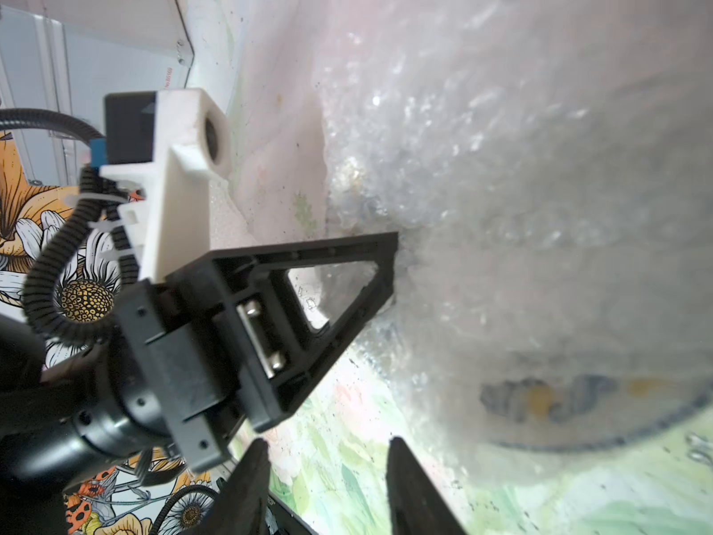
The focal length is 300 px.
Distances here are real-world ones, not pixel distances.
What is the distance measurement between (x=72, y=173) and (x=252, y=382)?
1.529 ft

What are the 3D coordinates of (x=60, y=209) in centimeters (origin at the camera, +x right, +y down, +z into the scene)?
(-51.0, -9.4, 46.8)

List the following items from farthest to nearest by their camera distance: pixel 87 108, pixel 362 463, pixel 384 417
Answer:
pixel 87 108 → pixel 362 463 → pixel 384 417

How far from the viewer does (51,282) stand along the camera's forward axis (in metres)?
0.114

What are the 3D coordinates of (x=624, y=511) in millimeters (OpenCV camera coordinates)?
(108, 92, 130)

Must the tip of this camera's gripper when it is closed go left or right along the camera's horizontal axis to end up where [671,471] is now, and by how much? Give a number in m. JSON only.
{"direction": "right", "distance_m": 0.122}

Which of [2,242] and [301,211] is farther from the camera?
[2,242]

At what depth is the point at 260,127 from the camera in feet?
0.820

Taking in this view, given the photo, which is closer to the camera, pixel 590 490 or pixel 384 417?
pixel 590 490

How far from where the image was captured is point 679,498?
4.67 inches

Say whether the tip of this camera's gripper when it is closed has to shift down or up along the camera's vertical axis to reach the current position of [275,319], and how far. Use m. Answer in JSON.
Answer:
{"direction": "up", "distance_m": 0.033}

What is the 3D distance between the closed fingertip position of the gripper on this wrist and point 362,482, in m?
0.194

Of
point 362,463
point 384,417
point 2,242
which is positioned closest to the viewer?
point 384,417

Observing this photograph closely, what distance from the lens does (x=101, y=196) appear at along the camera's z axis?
134 mm

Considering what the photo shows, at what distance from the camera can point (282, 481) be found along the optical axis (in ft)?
1.206

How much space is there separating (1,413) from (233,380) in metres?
0.082

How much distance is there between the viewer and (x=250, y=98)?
252mm

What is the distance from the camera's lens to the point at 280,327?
12.2 centimetres

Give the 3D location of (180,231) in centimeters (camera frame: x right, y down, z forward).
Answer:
(-8.3, -1.5, 13.3)

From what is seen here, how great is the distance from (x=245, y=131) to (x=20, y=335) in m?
0.215

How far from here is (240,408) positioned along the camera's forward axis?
111 millimetres

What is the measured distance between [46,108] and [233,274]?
1.147 ft

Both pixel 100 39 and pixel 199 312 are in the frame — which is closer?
pixel 199 312

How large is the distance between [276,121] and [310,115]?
0.041 metres

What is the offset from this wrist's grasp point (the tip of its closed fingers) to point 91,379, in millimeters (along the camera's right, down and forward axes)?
(-109, -7, 27)

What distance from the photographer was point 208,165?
137 millimetres
